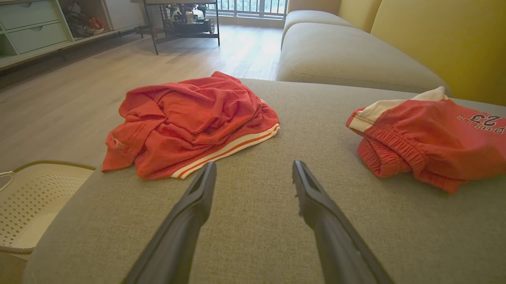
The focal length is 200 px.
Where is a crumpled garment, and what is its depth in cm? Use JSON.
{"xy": [189, 114], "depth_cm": 25.1}
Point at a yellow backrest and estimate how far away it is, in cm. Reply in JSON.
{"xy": [442, 35], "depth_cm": 66.6}
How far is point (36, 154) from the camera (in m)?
0.742
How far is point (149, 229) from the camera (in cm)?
17.8
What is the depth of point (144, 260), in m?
0.057
